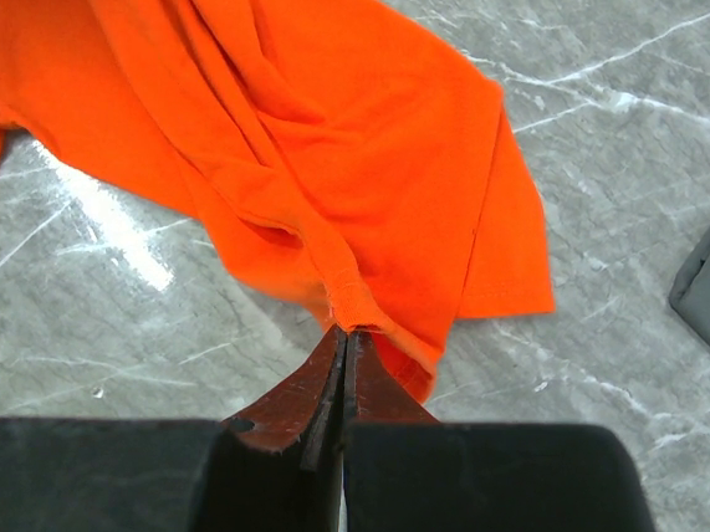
the spot at pixel 458,413 distance to camera:
29.3 centimetres
the spot at pixel 424,290 z-depth:
27.2 centimetres
3D dist the spot at pixel 509,288 to the spot at pixel 335,102:
14.6 centimetres
the spot at pixel 100,101 depth:
27.8 centimetres
viewer distance to the spot at pixel 509,198:
28.3 centimetres
viewer distance to the spot at pixel 658,24:
30.6 centimetres
